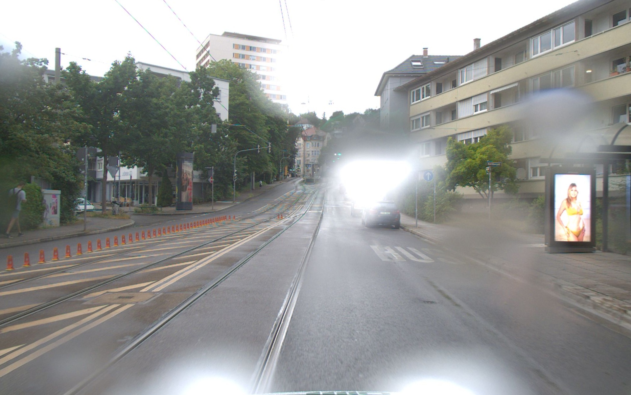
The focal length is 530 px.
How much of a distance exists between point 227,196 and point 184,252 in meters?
52.0

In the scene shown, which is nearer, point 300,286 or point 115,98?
point 300,286

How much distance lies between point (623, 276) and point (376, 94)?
6126 centimetres

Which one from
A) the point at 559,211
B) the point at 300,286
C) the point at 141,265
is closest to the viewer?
the point at 300,286

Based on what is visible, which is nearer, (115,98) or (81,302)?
(81,302)

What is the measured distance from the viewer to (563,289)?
9.03 m

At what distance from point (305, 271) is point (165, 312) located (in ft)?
14.1

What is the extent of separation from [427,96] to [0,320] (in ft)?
163

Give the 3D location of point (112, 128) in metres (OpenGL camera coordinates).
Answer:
(-14.70, 4.41, -37.53)

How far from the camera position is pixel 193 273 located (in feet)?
34.0

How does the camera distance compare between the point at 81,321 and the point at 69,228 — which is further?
the point at 69,228

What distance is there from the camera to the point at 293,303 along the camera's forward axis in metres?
7.63

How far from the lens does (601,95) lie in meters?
32.0

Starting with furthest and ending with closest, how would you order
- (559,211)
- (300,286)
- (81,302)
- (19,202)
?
(19,202) → (559,211) → (300,286) → (81,302)

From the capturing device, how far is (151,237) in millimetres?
18947

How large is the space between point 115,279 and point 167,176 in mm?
49576

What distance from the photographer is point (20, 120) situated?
25.7m

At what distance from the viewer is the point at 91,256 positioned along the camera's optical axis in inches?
523

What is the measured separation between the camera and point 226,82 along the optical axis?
66.5m

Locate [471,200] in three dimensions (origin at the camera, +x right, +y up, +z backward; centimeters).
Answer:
(1324, -54, -4664)

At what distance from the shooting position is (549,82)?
38.8 meters

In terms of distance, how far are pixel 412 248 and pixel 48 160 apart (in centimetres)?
1707

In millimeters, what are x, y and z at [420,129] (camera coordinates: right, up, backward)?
(10154, 6249, -53963)
